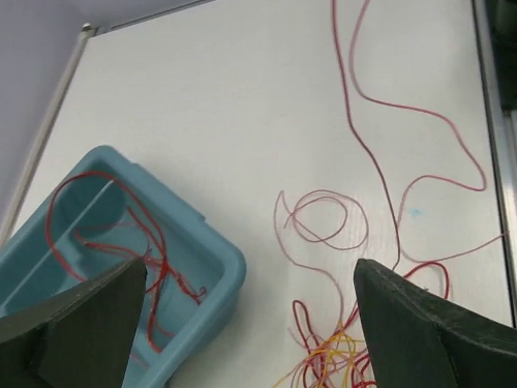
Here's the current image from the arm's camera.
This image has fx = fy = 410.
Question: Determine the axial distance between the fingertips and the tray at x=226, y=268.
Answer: 11.8 cm.

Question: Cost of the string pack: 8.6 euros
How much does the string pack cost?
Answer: The string pack costs 8.6 euros.

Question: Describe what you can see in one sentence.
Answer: Two dark gripper fingers are over a white table with red and yellow strings on it, next to a blue-grey open container holding more red string.

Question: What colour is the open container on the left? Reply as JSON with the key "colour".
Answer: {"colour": "blue-grey"}

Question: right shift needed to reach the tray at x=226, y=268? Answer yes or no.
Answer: No.

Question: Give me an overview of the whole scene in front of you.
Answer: A white table has several thin red strings lying on it, with a tangled bunch of red and yellow strings near the gripper's dark fingers. On the left is an open blue-grey container with some red string inside and looping over it. The table's edge is visible on the right, with a dark area beyond it.

